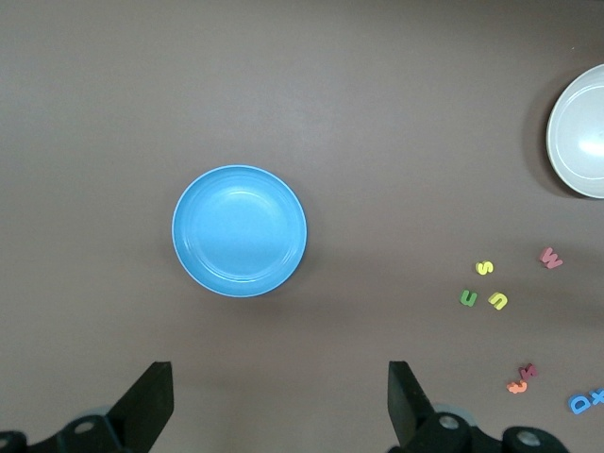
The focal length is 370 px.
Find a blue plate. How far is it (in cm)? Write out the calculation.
Position in the image: (239, 231)
Edge pixels: (172, 231), (307, 231)
Apparent size = 307 − 172 = 135 px
Physical size ≈ 19.9 cm
Distance from the camera = focal length × physical size ÷ apparent size = 370 × 19.9 ÷ 135 = 54.5 cm
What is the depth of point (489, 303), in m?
0.594
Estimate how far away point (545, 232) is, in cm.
57.9
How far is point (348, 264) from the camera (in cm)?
57.6
